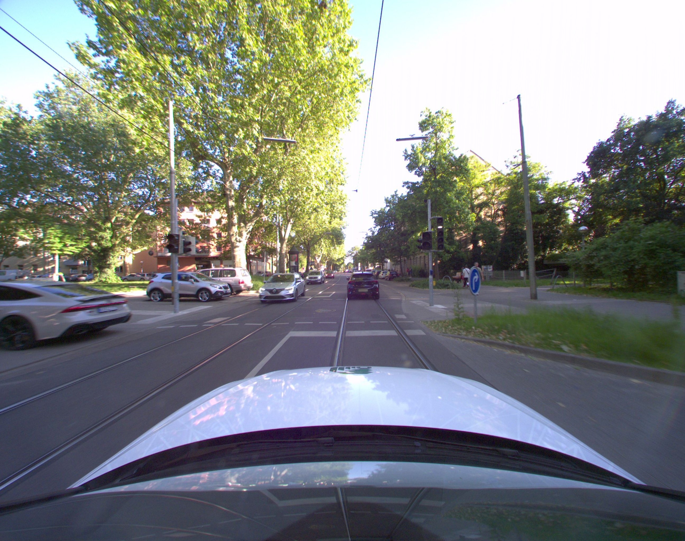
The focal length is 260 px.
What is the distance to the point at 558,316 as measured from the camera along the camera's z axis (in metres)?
5.33

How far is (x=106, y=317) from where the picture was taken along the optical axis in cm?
619

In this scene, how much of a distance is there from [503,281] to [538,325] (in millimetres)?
17839

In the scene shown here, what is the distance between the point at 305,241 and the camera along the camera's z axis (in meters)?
56.7

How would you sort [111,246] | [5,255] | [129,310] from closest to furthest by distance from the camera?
[129,310] → [111,246] → [5,255]

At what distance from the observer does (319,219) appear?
108ft

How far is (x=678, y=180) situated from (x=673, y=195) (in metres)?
1.45

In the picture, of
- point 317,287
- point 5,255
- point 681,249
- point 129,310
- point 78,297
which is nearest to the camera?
point 78,297

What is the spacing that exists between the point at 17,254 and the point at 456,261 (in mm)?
73579

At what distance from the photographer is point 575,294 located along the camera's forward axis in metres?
13.1

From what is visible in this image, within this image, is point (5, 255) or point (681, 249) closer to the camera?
point (681, 249)

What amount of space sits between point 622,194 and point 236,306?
31590 millimetres

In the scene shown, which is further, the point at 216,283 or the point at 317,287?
the point at 317,287

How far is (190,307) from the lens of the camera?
11386 millimetres

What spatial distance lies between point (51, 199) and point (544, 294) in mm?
53009

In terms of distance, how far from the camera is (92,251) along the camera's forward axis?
3502 cm

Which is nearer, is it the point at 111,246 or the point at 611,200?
the point at 611,200

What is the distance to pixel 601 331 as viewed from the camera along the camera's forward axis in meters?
4.41

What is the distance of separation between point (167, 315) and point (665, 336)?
13.0 m

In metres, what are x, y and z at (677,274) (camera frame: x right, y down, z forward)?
(12.76, 0.23, 9.90)

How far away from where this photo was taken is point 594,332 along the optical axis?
4.49 meters

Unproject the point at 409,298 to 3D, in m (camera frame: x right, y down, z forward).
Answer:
(3.23, 1.53, 13.24)

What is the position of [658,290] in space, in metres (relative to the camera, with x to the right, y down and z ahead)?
(13.28, 0.91, 10.93)
